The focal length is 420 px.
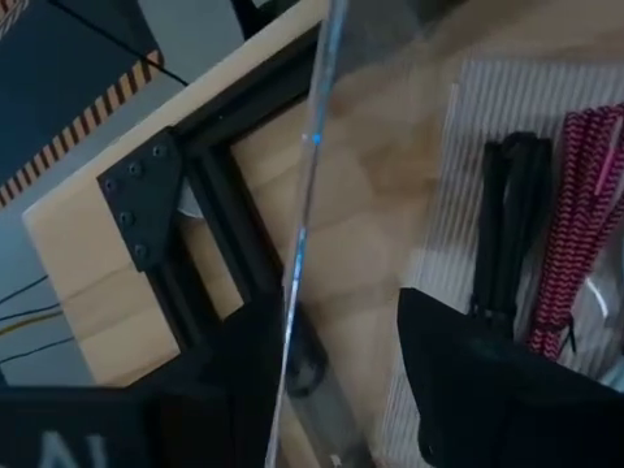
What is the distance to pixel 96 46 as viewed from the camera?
4.447 ft

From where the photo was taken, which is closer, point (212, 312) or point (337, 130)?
point (337, 130)

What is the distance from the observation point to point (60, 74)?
1435mm

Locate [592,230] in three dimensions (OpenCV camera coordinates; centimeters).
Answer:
(10.5, -0.1, 15.7)

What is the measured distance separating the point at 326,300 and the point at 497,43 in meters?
0.140

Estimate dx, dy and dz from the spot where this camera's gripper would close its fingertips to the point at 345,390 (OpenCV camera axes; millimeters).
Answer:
(8, 63, 114)

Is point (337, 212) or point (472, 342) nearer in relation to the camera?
point (472, 342)

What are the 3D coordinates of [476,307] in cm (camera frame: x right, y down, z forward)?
(7.0, 3.1, 18.0)

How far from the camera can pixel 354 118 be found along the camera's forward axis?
19.9cm

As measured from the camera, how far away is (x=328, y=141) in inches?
8.11

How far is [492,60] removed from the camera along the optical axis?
172 mm

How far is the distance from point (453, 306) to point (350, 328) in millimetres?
53

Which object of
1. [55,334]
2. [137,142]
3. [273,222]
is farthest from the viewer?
[55,334]

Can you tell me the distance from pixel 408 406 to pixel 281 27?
0.192 m

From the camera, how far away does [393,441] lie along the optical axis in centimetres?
21.6

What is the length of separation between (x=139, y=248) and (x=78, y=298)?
0.333ft

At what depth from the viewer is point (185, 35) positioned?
1.163 metres

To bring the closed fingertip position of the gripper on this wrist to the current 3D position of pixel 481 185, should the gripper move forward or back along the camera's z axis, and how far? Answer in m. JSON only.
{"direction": "forward", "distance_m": 0.072}

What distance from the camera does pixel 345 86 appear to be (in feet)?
0.649

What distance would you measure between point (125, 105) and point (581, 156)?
55.91 inches

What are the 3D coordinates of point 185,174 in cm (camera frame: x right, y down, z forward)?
(-6.6, -3.1, 22.1)

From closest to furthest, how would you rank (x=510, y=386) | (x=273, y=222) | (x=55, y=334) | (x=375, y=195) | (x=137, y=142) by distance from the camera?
(x=510, y=386) < (x=375, y=195) < (x=273, y=222) < (x=137, y=142) < (x=55, y=334)

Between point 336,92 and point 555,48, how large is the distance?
9.1 cm

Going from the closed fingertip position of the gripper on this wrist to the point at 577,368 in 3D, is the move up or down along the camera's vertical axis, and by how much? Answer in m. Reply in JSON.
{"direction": "down", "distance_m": 0.036}

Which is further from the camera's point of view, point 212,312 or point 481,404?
point 212,312

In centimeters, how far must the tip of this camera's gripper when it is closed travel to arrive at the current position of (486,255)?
9.0

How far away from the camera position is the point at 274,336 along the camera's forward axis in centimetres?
8.7
